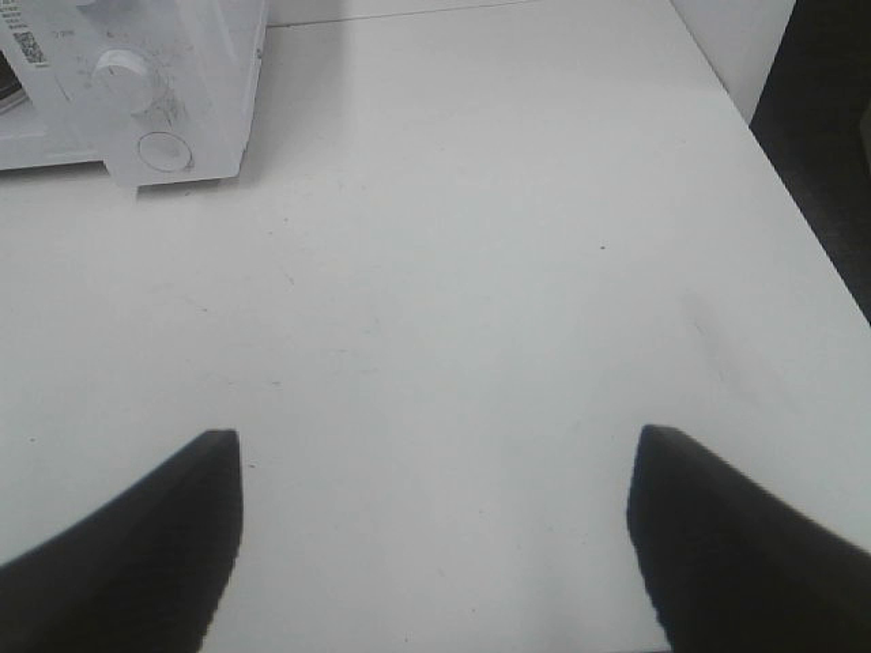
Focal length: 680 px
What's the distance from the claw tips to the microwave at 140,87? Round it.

40 cm

